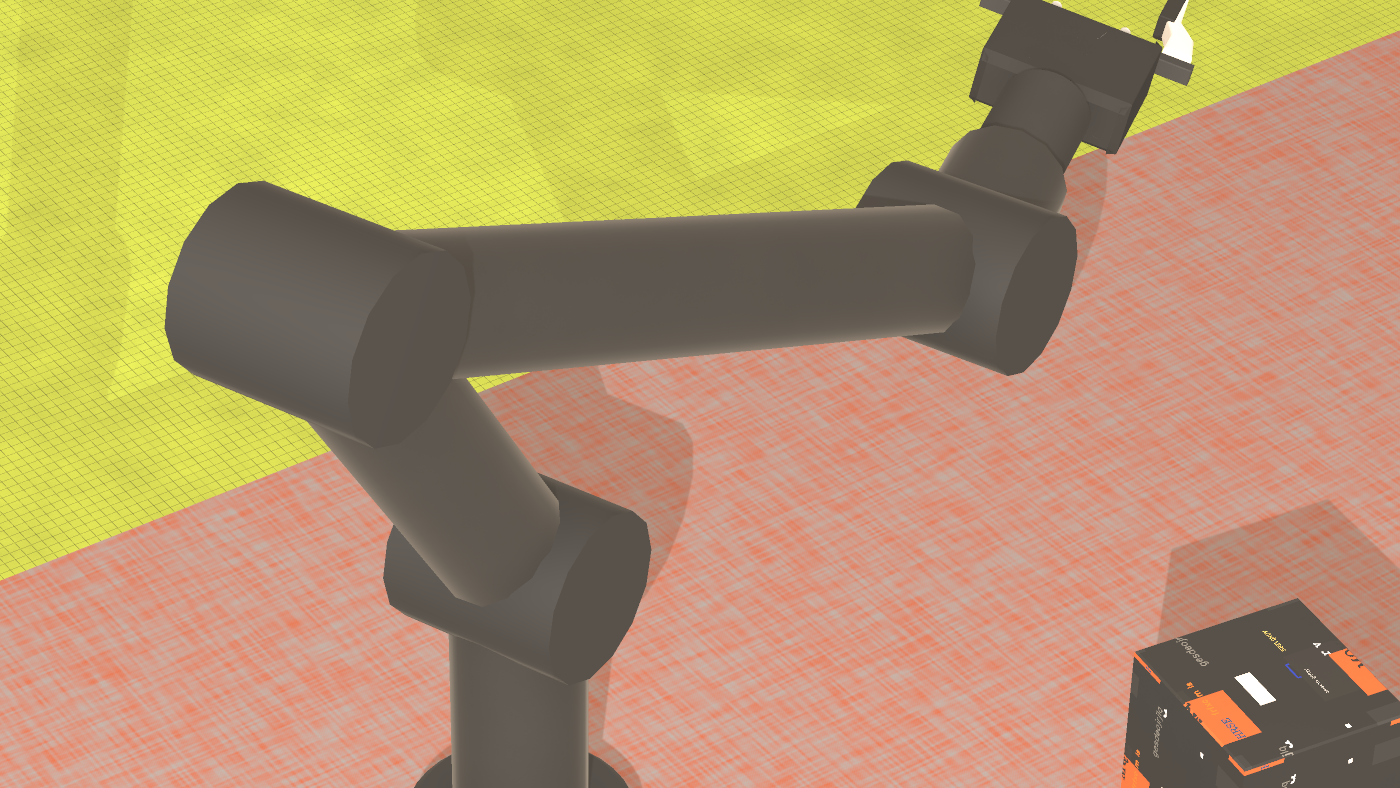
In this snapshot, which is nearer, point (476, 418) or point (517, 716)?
point (476, 418)

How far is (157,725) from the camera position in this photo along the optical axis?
1822mm

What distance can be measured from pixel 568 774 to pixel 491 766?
0.032 m

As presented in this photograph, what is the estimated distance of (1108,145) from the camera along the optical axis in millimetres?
1907

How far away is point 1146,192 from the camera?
2172mm

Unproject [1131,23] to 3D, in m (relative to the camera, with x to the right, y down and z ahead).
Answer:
(0.406, -0.348, 3.962)

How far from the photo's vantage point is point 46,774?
70.66 inches

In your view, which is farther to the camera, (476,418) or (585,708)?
(585,708)

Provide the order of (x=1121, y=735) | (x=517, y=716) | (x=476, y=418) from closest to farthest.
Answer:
(x=476, y=418) → (x=517, y=716) → (x=1121, y=735)

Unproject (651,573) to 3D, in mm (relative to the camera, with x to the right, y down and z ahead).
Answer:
(-22, 81, 1912)

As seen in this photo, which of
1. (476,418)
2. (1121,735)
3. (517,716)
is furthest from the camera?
(1121,735)

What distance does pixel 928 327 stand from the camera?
1.766 m

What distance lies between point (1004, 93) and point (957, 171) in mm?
78

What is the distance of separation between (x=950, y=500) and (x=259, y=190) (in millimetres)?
579

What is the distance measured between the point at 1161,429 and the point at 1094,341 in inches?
3.00

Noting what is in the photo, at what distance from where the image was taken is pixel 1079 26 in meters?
1.930

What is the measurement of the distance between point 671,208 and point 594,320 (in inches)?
84.68

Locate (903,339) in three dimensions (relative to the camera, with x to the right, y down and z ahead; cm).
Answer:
(10.0, -2.7, 206.3)

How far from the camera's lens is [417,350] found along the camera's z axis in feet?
4.756

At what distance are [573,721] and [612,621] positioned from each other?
0.172 ft

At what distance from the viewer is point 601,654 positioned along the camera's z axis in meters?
1.657

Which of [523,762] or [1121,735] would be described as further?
[1121,735]

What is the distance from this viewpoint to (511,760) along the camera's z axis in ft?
5.511
